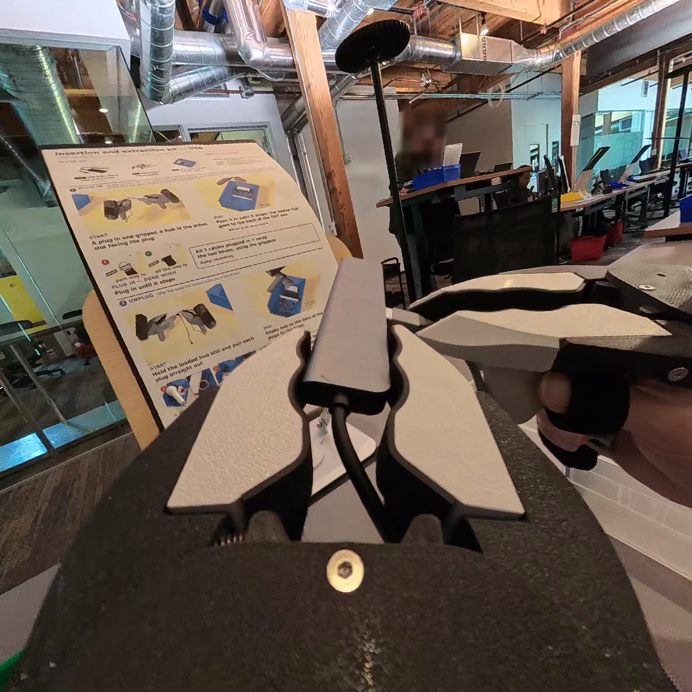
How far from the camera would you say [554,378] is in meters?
0.133

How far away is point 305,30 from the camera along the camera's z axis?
8.408ft

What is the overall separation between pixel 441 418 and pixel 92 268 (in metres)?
0.397

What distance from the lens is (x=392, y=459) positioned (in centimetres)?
7.1

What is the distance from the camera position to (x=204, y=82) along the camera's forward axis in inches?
115.15

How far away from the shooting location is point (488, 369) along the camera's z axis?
141mm

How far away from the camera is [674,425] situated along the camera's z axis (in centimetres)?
12.2

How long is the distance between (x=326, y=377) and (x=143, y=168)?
0.477 m

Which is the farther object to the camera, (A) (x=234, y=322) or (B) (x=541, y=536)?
(A) (x=234, y=322)

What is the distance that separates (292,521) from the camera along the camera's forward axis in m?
0.376

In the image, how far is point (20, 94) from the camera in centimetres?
287.4

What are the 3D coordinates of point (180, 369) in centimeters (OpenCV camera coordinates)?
(-18.5, 2.7, 35.2)

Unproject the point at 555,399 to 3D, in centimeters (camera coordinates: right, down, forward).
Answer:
(9.2, 2.4, 13.4)

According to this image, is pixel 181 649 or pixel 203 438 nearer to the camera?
pixel 181 649

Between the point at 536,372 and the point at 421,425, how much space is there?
0.087 m

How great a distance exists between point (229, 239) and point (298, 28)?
126.37 inches

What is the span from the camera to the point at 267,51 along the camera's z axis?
2609mm

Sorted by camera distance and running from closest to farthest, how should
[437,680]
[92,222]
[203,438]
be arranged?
[437,680]
[203,438]
[92,222]

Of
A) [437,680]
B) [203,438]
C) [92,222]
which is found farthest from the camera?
[92,222]

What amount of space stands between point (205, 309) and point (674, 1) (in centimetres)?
662.7

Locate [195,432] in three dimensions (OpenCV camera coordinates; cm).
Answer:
(-3.7, 2.2, 7.8)

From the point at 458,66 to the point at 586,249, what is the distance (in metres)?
2.871
